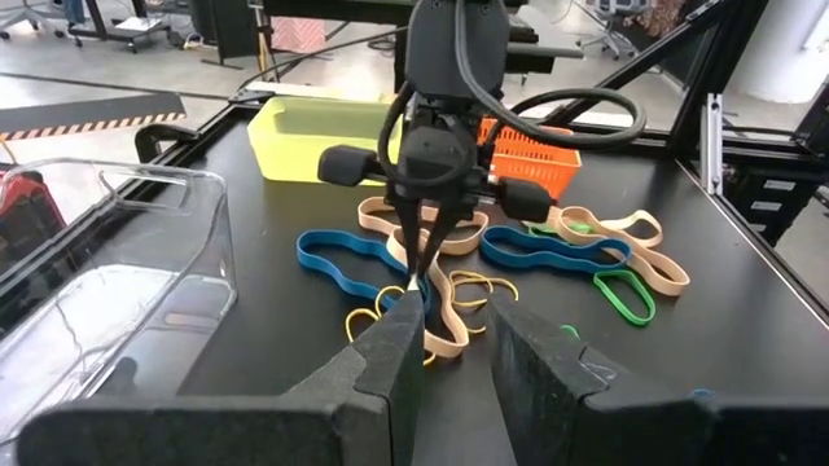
[request] need to line the fingers up with the orange basket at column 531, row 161, which way, left or right?
a. left
b. right
[reply] b
[request] how far do the fingers have to go forward to get to the orange basket
a. 41.0 centimeters
b. 25.7 centimeters
[reply] a
